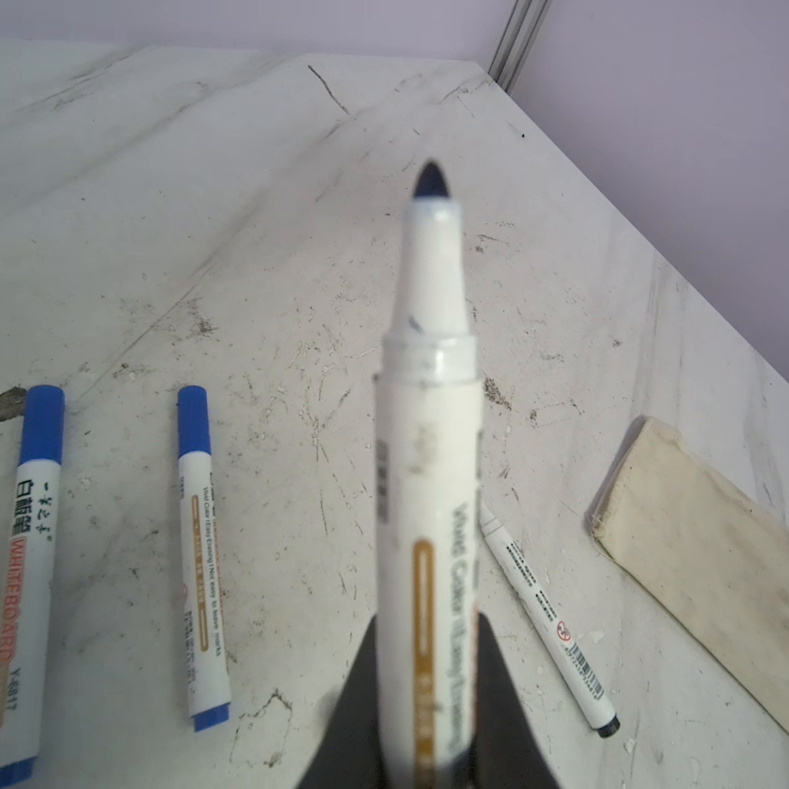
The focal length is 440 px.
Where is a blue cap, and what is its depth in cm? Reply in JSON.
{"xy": [46, 401], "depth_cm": 19.4}
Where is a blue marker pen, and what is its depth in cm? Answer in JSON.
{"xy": [200, 557], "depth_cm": 18.6}
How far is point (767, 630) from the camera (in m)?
0.285
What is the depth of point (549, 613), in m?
0.233
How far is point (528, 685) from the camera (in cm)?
22.2
